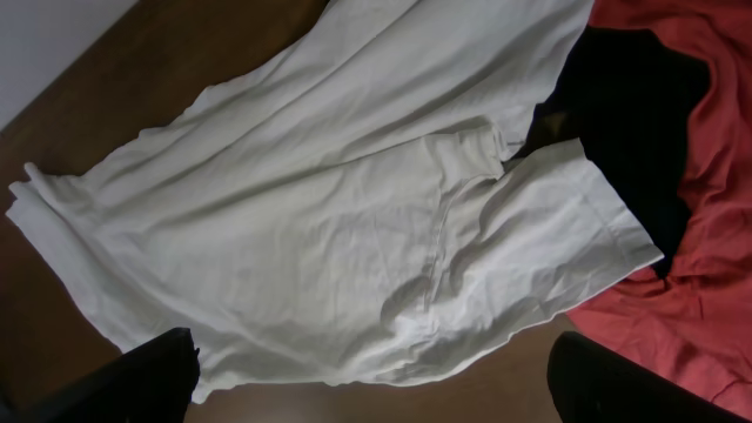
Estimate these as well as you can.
If this photo were printed on thin paper, held up to a light and viewed from the back, on which side would the red garment at 672,321 be: right or left? -> left
A person stands in front of the camera, facing it. Which of their hands, right or left, is nearer to the black garment at 632,86? -> left
